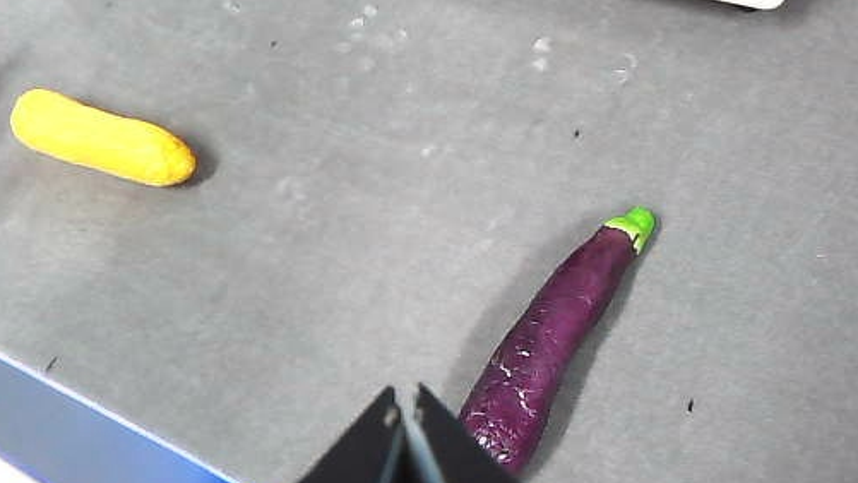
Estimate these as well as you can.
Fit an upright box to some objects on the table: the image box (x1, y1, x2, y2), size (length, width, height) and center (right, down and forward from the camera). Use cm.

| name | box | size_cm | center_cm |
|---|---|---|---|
| yellow corn cob | [10, 89, 195, 187] | [12.4, 3.5, 3.7] | [-20.0, -5.8, 47.9] |

